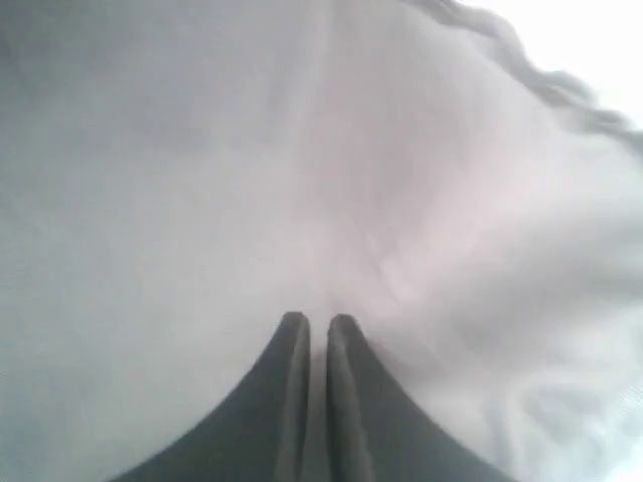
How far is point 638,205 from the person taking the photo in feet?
0.878

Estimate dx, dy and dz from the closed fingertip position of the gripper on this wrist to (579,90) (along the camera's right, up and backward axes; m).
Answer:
(0.136, 0.099, -0.141)

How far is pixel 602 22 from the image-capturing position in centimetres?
25.9

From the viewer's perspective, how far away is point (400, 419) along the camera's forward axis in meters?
0.076

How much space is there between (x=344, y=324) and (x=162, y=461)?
0.056m

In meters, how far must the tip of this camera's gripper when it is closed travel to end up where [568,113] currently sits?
0.207

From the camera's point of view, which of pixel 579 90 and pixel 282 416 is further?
pixel 579 90

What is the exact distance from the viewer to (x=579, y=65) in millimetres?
259

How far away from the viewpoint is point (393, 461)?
2.51 inches

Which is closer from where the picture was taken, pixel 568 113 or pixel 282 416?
pixel 282 416

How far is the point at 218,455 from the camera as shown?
2.51 inches

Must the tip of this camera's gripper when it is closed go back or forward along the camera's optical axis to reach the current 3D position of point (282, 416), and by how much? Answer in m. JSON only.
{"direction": "back", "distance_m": 0.045}

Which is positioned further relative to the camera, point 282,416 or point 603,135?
point 603,135

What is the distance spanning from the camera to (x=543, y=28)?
0.251 meters

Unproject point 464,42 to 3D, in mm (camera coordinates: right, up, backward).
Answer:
(70, 86, -240)

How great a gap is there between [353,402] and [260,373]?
18mm

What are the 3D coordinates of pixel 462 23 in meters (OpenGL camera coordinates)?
(0.067, 0.093, -0.236)

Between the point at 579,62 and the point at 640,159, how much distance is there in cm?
6.6

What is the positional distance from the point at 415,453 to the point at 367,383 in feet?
0.067

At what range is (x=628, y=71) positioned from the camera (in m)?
0.267

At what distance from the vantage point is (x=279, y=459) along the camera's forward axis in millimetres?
63

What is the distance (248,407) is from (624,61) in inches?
10.99

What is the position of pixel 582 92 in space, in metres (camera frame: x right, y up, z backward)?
(0.137, 0.067, -0.261)

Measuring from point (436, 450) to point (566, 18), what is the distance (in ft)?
0.832
